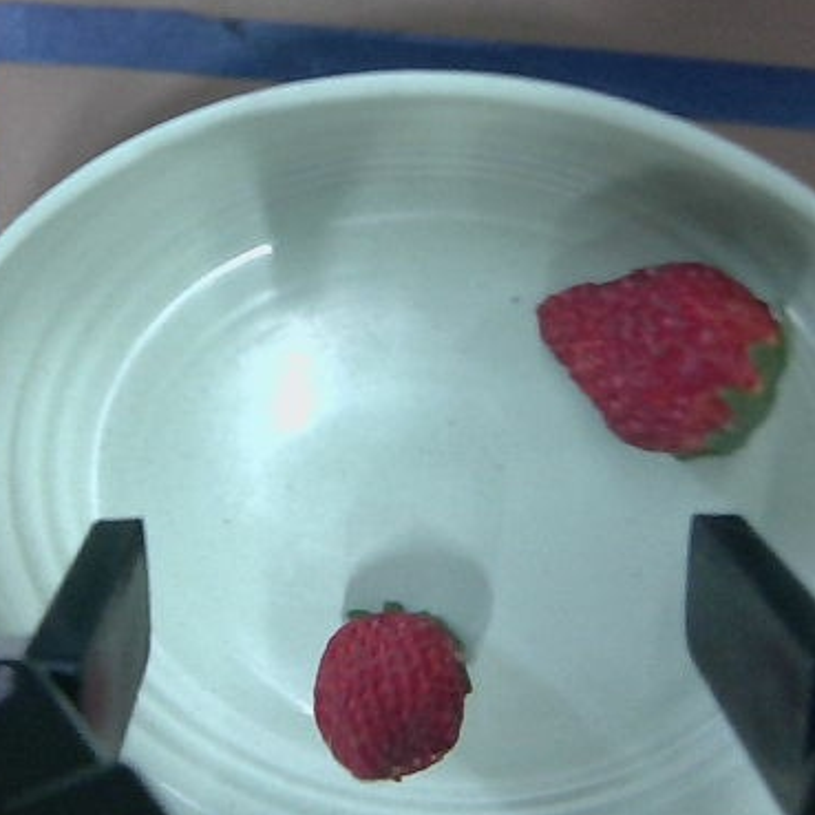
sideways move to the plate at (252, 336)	3 cm to the left
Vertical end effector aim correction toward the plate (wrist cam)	up
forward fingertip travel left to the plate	3 cm
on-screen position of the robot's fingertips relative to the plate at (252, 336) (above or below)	below
